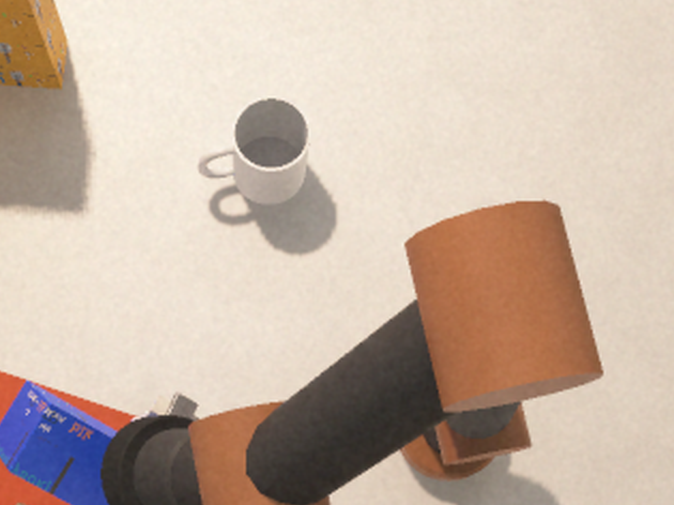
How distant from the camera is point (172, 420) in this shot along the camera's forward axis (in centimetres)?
81.7

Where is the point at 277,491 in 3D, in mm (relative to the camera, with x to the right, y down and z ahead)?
(-34, 136, 661)

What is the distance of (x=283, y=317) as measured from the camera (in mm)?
1179

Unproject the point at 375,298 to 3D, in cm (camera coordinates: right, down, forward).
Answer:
(3.8, 4.7, 119.2)

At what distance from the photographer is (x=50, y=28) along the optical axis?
1144 millimetres

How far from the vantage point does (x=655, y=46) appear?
1289 mm

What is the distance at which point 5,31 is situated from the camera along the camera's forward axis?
1099 millimetres

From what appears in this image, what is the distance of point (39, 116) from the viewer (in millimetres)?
1217

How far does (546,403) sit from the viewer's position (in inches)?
46.33

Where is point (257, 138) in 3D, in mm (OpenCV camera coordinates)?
(-83, -119, 1223)

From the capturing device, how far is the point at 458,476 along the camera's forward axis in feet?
3.666

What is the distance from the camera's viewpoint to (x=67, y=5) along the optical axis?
125.3cm
